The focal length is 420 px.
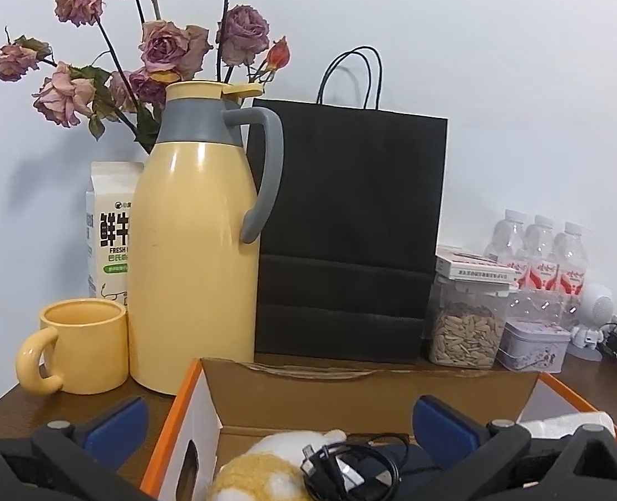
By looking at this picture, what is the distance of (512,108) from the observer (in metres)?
0.61

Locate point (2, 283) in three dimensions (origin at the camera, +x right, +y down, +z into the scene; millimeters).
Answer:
(-574, 47, 627)

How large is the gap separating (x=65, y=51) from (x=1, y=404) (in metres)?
0.58

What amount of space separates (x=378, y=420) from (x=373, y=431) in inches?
0.51

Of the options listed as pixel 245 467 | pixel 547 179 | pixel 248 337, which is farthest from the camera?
pixel 547 179

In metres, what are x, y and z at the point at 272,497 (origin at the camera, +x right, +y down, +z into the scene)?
(-0.017, 0.127, 0.187)

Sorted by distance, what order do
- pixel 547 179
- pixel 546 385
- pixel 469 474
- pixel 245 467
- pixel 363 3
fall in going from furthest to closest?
pixel 547 179 → pixel 363 3 → pixel 546 385 → pixel 245 467 → pixel 469 474

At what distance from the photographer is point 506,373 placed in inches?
13.68

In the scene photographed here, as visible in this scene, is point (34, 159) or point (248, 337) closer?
point (248, 337)

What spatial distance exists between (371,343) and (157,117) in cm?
40.3

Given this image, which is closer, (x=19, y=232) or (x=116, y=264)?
(x=116, y=264)

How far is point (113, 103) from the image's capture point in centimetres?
46.7

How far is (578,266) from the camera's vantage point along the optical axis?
23.69 inches

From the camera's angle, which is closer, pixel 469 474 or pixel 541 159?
pixel 469 474

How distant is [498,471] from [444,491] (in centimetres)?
1.5

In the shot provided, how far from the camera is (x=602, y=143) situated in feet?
2.03

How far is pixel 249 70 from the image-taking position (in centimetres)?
44.7

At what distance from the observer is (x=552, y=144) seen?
0.62m

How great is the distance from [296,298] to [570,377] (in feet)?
1.42

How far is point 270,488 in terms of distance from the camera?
19.2cm

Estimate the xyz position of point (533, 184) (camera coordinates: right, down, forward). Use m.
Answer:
(0.383, -0.120, 0.629)

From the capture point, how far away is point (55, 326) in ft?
1.11

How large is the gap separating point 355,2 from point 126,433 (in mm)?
669
